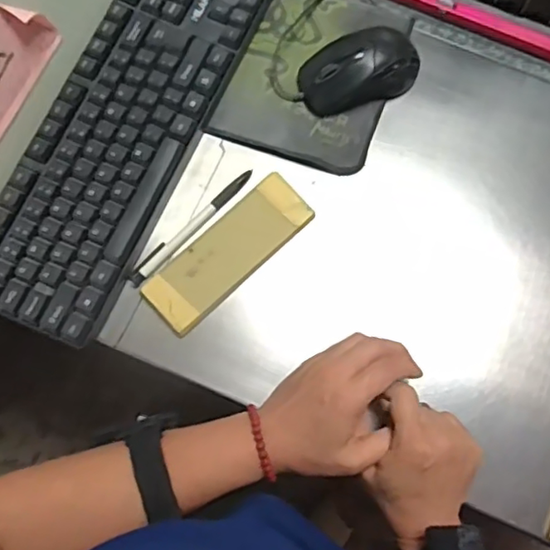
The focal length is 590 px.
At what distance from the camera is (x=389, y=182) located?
20.80 inches

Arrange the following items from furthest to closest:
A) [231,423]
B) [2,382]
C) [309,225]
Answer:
1. [2,382]
2. [309,225]
3. [231,423]

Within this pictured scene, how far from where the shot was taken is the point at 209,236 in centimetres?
49.8

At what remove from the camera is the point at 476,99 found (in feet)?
1.782

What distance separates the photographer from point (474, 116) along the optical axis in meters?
0.541

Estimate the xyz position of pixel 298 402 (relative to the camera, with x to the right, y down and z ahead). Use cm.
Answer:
(1.7, 9.3, 42.6)

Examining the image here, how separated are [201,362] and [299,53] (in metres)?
0.293

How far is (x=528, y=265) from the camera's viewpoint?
1.648ft

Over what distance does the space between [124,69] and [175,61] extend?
4.4cm

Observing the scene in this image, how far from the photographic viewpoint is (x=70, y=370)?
1424 millimetres

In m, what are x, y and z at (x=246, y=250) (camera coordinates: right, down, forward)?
(-0.024, -0.020, 0.496)

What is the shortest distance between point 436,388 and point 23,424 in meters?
1.193

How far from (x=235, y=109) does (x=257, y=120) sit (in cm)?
2.3

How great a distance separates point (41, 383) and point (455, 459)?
3.992 ft

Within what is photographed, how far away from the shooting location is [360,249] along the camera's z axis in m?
0.518

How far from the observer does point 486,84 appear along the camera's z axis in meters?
0.546

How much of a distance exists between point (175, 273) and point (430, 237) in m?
0.223

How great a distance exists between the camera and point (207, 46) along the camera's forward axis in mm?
530

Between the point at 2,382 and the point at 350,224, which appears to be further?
the point at 2,382

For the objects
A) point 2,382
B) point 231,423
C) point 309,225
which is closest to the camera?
point 231,423

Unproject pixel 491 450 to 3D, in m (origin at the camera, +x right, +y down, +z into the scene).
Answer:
(0.174, 0.141, 0.467)

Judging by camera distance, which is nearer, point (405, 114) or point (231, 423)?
point (231, 423)
